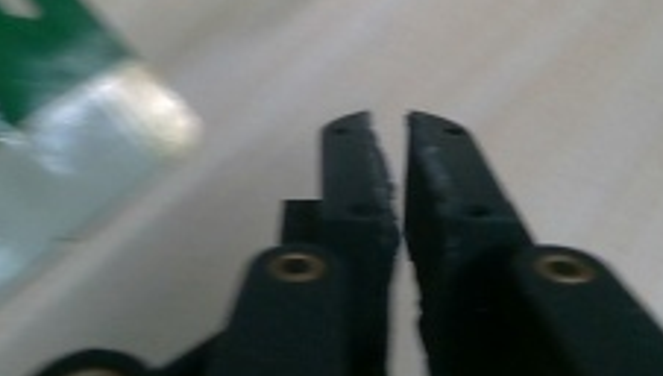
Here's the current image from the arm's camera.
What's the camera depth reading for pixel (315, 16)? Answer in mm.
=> 169
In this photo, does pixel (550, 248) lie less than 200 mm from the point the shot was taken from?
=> yes
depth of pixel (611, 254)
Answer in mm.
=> 161
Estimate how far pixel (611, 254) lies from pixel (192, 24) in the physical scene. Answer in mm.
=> 122
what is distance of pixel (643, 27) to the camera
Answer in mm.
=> 182
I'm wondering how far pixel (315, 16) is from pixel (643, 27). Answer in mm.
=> 97
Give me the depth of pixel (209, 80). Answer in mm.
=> 160
